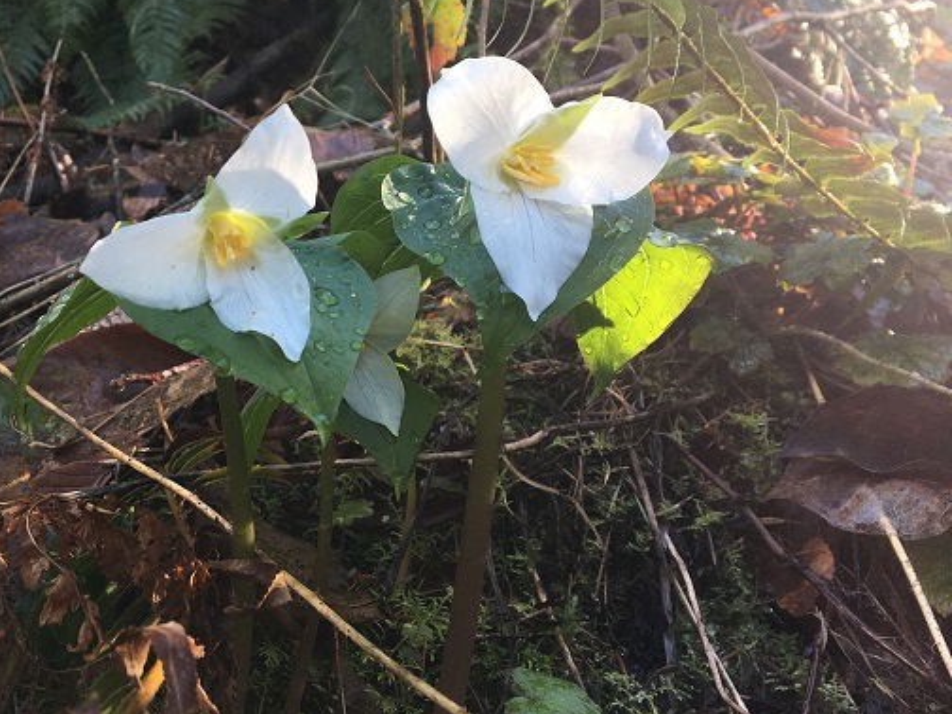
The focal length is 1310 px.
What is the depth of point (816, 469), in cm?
59.7
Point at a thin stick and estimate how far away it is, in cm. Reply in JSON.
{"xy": [102, 442], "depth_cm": 50.8}
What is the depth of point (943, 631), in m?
0.565
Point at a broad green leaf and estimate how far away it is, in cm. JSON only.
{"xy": [475, 269], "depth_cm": 42.0}
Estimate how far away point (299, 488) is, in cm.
60.5
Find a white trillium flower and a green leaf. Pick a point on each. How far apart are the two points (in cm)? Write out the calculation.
White trillium flower: at (539, 167), depth ≈ 43.5 cm
Green leaf: at (265, 356), depth ≈ 40.4 cm
Difference across the image ≈ 10.8 cm
Depth difference = 43.5 - 40.4 = 3.1 cm
Distance = sqrt(difference across the image^2 + depth difference^2) = sqrt(10.8^2 + 3.1^2) = 11.2 cm
